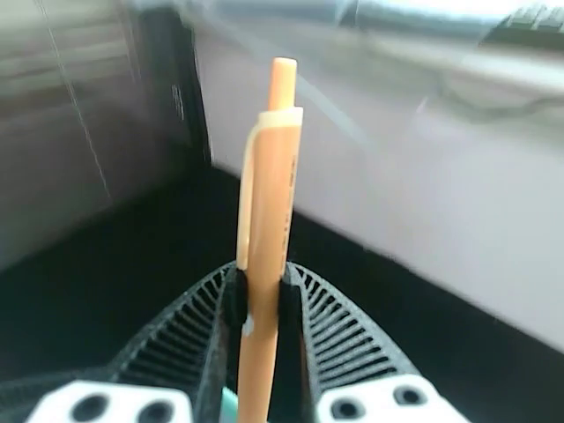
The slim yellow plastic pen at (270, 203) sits 11.8 centimeters from the camera.
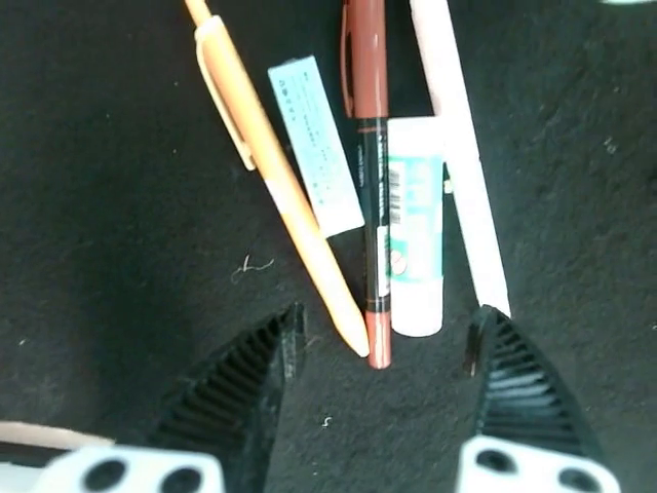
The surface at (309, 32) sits 16.8 centimeters from the camera.
